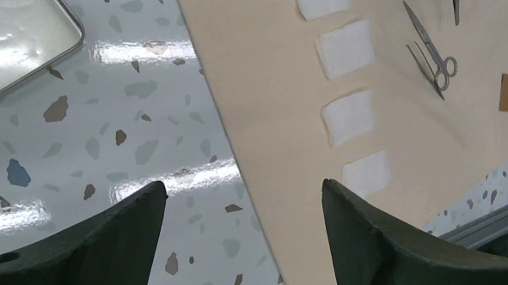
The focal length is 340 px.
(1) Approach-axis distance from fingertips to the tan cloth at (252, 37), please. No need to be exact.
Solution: about 194 mm
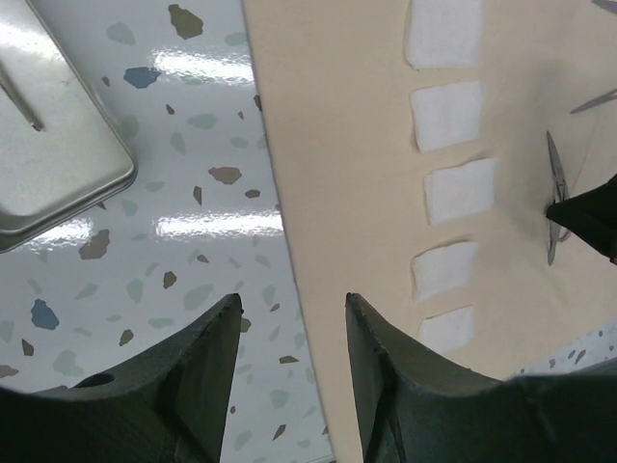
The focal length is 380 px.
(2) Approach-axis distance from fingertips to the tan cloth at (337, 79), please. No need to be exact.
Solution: about 165 mm
